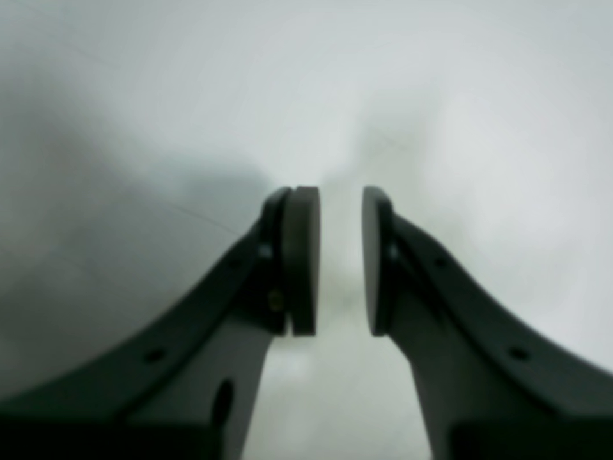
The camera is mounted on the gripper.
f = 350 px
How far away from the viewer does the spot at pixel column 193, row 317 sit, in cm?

Around 6.9 centimeters

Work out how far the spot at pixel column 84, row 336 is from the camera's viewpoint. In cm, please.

Around 17.2 centimeters

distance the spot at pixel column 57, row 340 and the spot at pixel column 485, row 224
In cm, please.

Around 21.5 centimeters

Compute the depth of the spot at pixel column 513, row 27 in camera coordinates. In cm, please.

Around 19.2 centimeters

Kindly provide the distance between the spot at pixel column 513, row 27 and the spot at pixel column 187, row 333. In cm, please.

Around 23.4 centimeters

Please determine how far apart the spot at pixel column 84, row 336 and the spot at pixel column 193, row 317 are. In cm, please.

Around 13.5 centimeters

